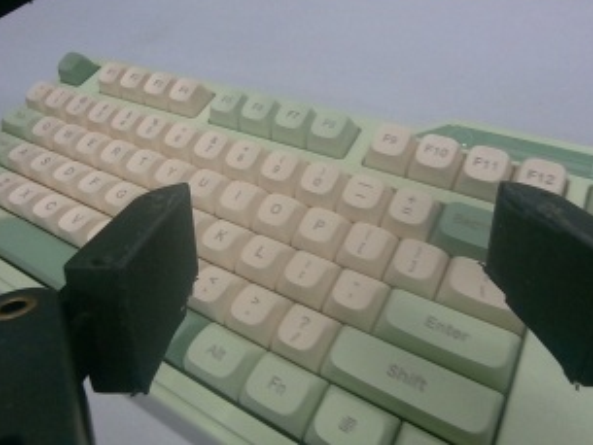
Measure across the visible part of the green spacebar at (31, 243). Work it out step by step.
True size ≈ 1.7 cm
Edge pixels: (20, 266), (39, 230)
Size in the image = √((39 − 20)² + (266 − 230)²) = 41 px
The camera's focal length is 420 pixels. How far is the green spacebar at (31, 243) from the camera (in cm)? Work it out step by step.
Depth = focal length × true size / size in the image = 420 × 1.7 / 41 = 17.4 cm
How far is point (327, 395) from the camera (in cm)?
12.2
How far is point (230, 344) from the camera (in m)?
0.136
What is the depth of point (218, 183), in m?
0.178
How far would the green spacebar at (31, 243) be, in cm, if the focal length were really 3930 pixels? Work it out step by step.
Depth = focal length × true size / size in the image = 3930 × 1.7 / 41 = 163.0 cm
